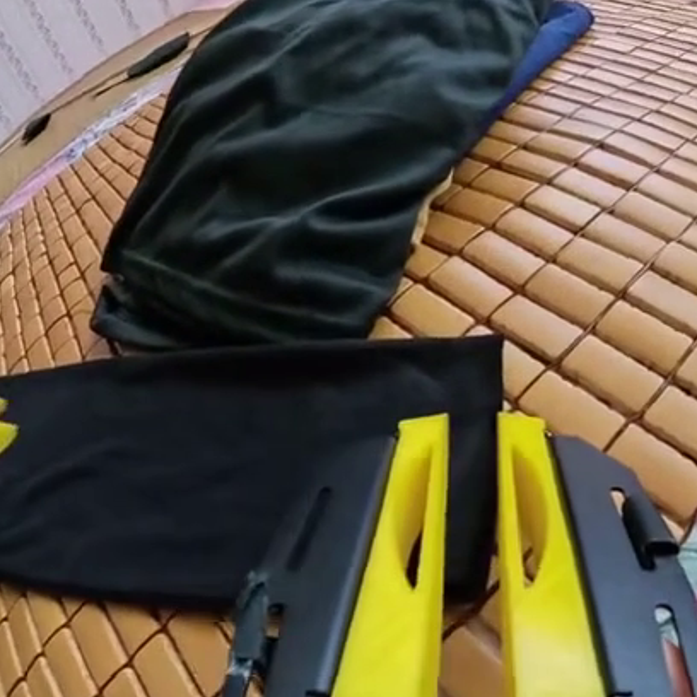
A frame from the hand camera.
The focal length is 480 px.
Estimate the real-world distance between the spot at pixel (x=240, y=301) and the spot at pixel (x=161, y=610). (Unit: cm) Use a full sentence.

Taking depth into account, the spot at pixel (x=240, y=301) and the spot at pixel (x=161, y=610) are 15.6 cm apart.

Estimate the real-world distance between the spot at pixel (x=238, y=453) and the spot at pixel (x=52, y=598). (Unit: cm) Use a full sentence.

Taking depth into account, the spot at pixel (x=238, y=453) and the spot at pixel (x=52, y=598) are 14.8 cm apart.

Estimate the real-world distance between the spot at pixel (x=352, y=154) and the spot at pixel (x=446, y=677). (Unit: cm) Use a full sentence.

Taking depth into account, the spot at pixel (x=352, y=154) and the spot at pixel (x=446, y=677) are 25.2 cm apart.

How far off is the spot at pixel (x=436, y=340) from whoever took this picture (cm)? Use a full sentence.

Measured from the camera, the spot at pixel (x=436, y=340) is 21.6 cm away.

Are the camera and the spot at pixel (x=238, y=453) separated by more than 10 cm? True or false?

true

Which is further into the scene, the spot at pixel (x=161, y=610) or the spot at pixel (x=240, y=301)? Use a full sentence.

For the spot at pixel (x=161, y=610) versus the spot at pixel (x=240, y=301), the deeper object is the spot at pixel (x=240, y=301).

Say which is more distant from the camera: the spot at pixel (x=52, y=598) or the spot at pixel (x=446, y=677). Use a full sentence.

Comparing how far the spot at pixel (x=52, y=598) and the spot at pixel (x=446, y=677) are from the camera, the farther is the spot at pixel (x=52, y=598).

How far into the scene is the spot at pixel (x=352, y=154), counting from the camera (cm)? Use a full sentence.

The depth at the spot at pixel (x=352, y=154) is 25.6 cm.

